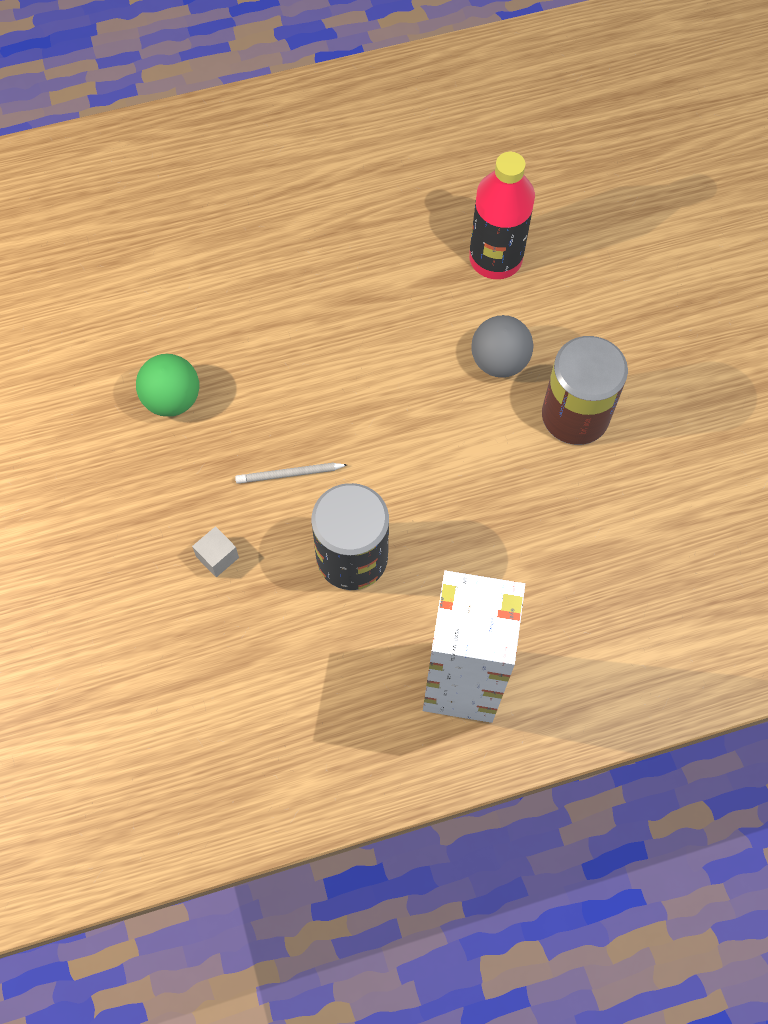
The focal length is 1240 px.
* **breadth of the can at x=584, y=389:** 7 cm.
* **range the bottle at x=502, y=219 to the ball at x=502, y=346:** 13 cm.
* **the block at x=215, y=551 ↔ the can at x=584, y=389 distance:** 40 cm.
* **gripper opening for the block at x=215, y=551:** 4 cm.
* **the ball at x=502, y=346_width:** 7 cm.
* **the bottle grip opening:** 6 cm.
